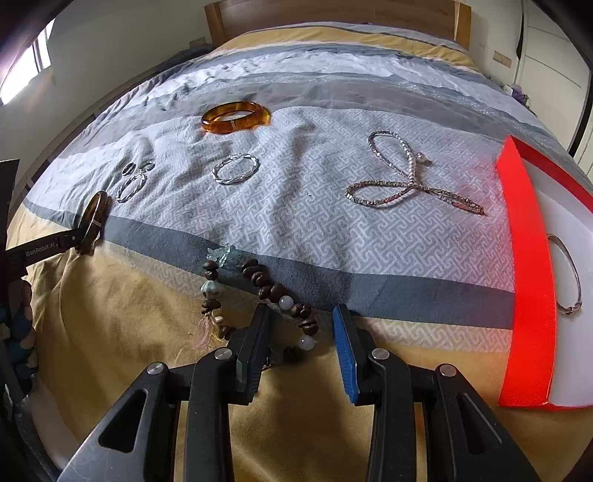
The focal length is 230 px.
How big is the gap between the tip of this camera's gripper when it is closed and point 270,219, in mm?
61

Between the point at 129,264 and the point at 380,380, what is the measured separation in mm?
166

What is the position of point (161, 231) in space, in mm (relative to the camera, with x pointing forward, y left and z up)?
(142, 101, 15)

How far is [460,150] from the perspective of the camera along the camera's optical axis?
0.531 feet

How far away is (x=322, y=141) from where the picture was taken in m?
0.181

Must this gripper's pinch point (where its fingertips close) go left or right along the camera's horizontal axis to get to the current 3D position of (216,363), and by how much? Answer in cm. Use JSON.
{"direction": "left", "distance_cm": 3.0}

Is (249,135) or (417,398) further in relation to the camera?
(249,135)

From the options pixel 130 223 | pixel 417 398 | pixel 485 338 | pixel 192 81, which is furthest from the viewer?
pixel 192 81

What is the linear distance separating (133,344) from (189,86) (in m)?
0.613

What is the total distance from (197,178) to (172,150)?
0.084 m

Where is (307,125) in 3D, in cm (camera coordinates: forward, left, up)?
(19.8, -0.5, 12.3)

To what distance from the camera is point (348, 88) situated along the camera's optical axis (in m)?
0.268

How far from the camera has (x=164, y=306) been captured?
11.2 centimetres

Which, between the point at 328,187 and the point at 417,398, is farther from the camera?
the point at 328,187

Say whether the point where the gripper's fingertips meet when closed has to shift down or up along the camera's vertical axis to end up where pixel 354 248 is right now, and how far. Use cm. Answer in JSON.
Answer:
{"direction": "up", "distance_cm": 3.9}

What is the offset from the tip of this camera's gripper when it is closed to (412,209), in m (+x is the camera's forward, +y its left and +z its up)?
(0.001, -0.068, 0.064)

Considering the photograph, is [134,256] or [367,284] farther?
[134,256]

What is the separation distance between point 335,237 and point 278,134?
0.130 m

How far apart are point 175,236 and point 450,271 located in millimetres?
171

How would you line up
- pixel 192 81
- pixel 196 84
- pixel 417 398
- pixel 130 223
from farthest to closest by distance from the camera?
pixel 192 81
pixel 196 84
pixel 130 223
pixel 417 398

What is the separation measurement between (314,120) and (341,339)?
205 millimetres

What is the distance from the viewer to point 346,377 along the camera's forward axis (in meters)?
0.070

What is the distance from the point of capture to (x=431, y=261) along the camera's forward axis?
0.110 meters

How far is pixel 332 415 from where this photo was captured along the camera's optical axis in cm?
7.8

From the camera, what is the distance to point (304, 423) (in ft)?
0.254

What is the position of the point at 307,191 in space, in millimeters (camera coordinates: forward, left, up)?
(147, -4, 41)

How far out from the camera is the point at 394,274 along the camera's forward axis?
4.29 inches
